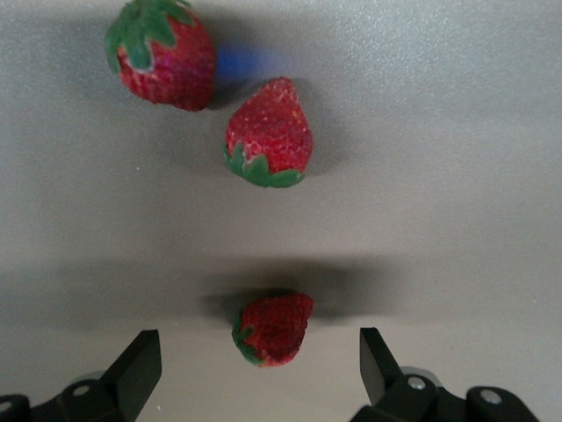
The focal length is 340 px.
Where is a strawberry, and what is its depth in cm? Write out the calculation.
Pixel: (161, 52)
Edge pixels: (106, 55), (216, 55)
Span in pixels = 216 - 106 = 110 px
True span ~ 3.2 cm
Depth = focal length * true span / span in pixels = 340 * 3.2 / 110 = 9.9 cm
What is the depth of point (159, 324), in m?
0.172
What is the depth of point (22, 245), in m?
0.152
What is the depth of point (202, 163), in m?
0.137
